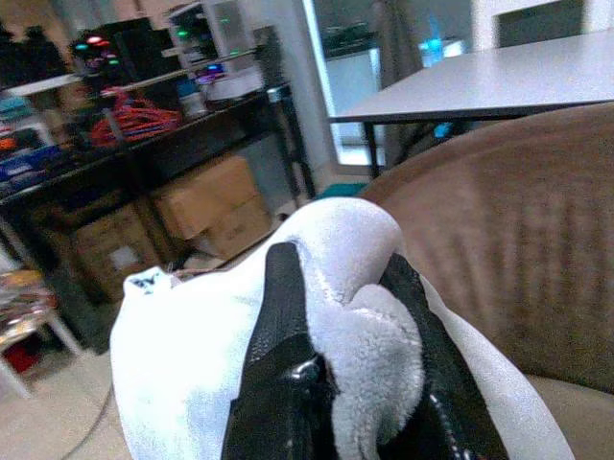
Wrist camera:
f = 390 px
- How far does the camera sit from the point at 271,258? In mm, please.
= 80
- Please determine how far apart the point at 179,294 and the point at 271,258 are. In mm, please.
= 61
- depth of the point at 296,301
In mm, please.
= 67
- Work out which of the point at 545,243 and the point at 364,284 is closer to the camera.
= point at 364,284
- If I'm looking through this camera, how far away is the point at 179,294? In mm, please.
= 128
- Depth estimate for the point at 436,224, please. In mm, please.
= 579
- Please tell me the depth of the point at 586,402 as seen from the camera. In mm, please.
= 545
